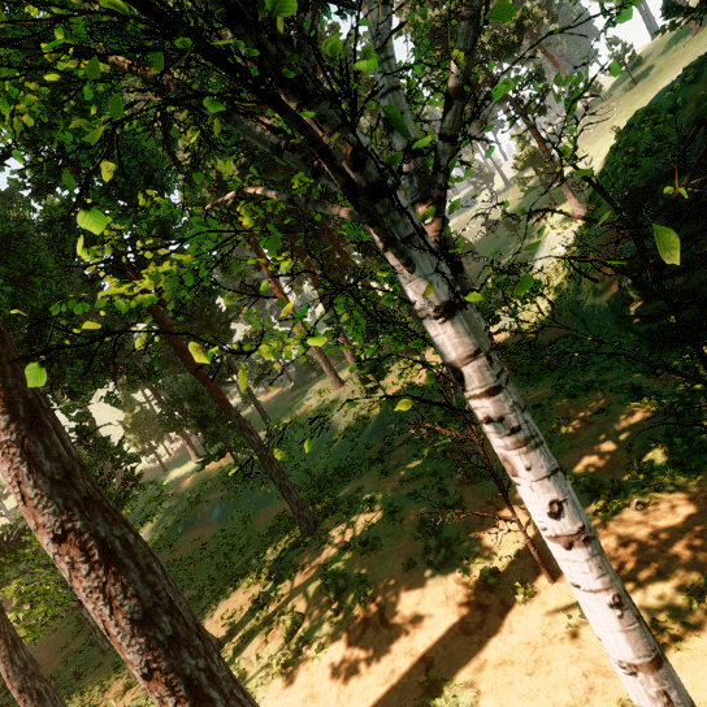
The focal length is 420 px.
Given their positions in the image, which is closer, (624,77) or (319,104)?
(319,104)

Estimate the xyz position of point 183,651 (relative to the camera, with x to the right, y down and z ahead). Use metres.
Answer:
(-2.66, 4.65, 6.66)

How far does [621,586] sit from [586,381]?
40.7 feet

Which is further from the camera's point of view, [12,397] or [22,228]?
[22,228]

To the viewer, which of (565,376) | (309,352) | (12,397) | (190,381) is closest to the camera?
(12,397)

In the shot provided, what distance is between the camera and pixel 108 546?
21.2 feet

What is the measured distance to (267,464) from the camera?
55.5 ft

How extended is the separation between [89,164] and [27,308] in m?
5.45

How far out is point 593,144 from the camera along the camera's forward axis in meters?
46.0

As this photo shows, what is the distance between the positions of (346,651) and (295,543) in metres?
6.44

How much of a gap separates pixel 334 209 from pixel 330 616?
10938mm

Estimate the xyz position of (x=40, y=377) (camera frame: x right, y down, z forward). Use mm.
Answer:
(-1842, 137, 2398)

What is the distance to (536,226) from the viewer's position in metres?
42.6

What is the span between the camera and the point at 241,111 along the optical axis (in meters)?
5.73

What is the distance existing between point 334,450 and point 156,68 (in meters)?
25.1

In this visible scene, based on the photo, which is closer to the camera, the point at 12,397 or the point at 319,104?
the point at 319,104

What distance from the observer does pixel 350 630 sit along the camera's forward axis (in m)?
10.7

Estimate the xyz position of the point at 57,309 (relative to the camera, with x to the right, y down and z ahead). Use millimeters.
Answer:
(-4034, -602, 5517)

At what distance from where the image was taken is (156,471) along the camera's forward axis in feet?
188

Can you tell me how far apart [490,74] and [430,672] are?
37.9 meters

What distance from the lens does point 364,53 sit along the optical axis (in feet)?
12.6

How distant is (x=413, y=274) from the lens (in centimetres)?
447

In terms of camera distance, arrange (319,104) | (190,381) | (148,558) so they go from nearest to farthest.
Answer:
1. (319,104)
2. (148,558)
3. (190,381)
